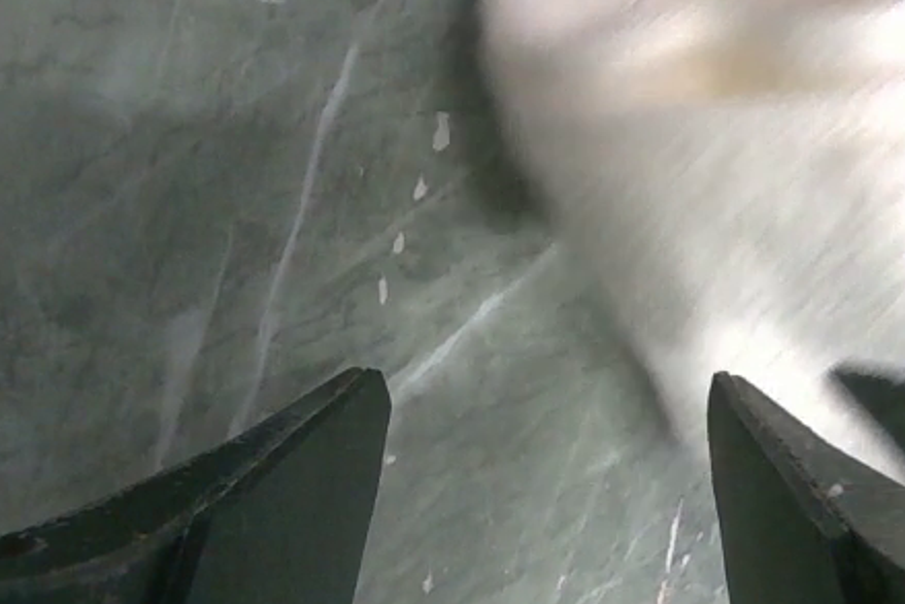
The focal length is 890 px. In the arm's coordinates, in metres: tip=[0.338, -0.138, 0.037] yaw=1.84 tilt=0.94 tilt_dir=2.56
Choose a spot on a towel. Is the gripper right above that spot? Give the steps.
Towel: at (796, 122)
Spot straight below the gripper: (419, 330)
Offset right in the image ≈ 0.020 m
Offset up in the image ≈ 0.045 m
Image right, in the arm's axes = (cos(yaw), sin(yaw)) = (cos(1.84), sin(1.84)) = (-0.266, 0.964)
Image up, in the arm's axes = (-sin(yaw), cos(yaw)) = (-0.964, -0.266)
Move = offset right · image right + offset up · image up = 0.020 · (-0.266, 0.964) + 0.045 · (-0.964, -0.266) = (-0.049, 0.007) m
New position = tip + move = (0.338, -0.138) + (-0.049, 0.007) = (0.289, -0.131) m
Length of the move = √((-0.049)² + 0.007²) = 0.049 m
Lined up (within 0.02 m)? 0.049 ≥ 0.02, so no
